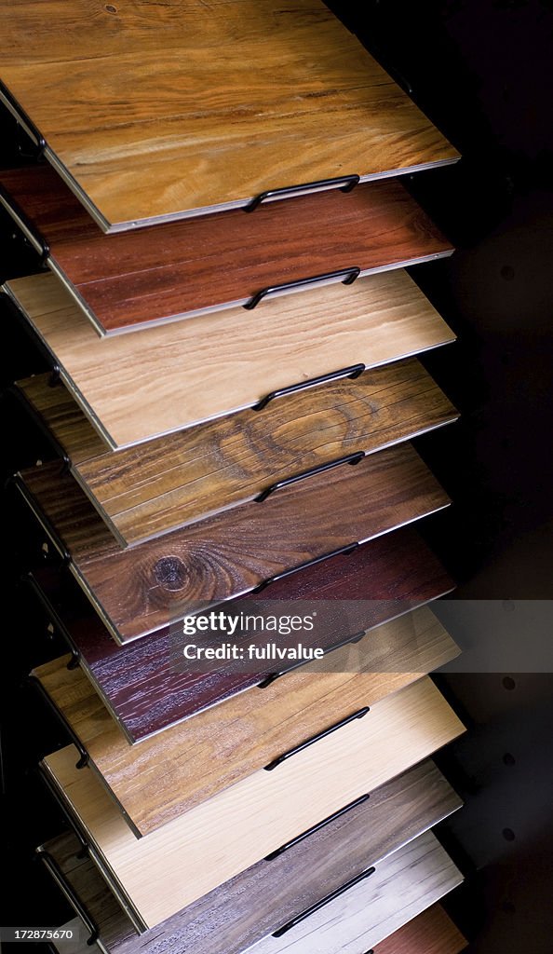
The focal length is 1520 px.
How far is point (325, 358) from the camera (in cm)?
120.4
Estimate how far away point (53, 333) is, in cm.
109.7
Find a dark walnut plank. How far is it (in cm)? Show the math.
Position in the image: (239, 445)
Opposite edges: (75, 476), (452, 407)
Apparent span = √((452 − 75)² + (476 − 407)²) = 383 px
Real span ≈ 30.0 cm
Distance from the camera = focal length × real span / apparent span = 1520 × 30.0 / 383 = 119.1 cm
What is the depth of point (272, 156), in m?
1.13
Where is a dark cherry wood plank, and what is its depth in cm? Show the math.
Position in the image: (228, 535)
Opposite edges: (72, 569), (445, 497)
Apparent span = √((445 − 72)² + (569 − 497)²) = 380 px
Real span ≈ 30.5 cm
Distance from the camera = focal length × real span / apparent span = 1520 × 30.5 / 380 = 122.0 cm
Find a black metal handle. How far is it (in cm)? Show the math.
Position in the image: (305, 283)
Opposite edges: (242, 306), (360, 270)
Apparent span = √((360 − 242)² + (306 − 270)²) = 123 px
Real span ≈ 9.5 cm
Distance from the camera = focal length × real span / apparent span = 1520 × 9.5 / 123 = 117.4 cm
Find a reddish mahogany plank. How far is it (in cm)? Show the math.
Position in the image: (191, 693)
Opposite edges: (87, 674), (442, 567)
Apparent span = √((442 − 87)² + (674 − 567)²) = 371 px
Real span ≈ 29.8 cm
Distance from the camera = focal length × real span / apparent span = 1520 × 29.8 / 371 = 122.1 cm
